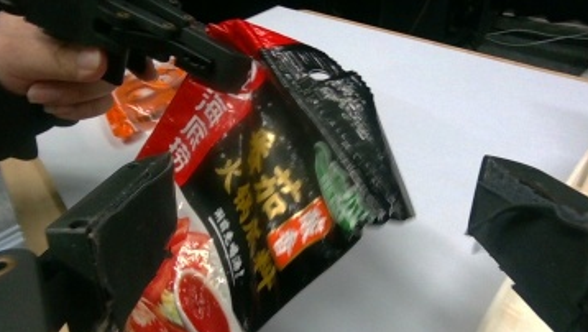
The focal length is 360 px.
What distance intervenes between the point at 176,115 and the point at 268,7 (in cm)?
145.7

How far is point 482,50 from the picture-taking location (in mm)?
1740

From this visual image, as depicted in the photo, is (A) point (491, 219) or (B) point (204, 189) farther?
(B) point (204, 189)

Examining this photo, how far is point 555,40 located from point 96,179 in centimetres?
210.6

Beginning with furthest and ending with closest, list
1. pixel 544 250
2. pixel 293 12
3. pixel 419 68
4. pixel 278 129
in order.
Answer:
pixel 293 12 → pixel 419 68 → pixel 278 129 → pixel 544 250

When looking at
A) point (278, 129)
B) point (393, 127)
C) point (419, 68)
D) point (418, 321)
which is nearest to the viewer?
point (278, 129)

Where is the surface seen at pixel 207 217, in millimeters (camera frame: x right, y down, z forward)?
(-48, 29, 200)

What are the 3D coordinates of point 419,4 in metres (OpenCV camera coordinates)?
(0.531, -0.685, 1.495)

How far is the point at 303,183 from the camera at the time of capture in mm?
163

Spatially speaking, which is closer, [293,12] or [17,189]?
[17,189]

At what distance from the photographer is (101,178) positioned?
0.37m

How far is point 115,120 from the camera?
42.0 centimetres

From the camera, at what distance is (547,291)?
0.07m

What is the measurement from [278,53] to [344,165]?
0.07 m

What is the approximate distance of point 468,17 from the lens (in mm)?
1671

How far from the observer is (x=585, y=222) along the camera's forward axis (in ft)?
0.20

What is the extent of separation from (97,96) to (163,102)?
0.22m

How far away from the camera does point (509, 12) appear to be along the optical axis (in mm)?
1968

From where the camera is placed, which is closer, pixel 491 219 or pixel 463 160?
pixel 491 219

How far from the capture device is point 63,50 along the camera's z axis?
0.19m

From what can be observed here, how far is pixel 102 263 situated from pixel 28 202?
391 millimetres

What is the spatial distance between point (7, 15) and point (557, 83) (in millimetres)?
510

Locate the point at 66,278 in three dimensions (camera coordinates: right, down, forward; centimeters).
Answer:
(-4.0, 2.0, 6.2)
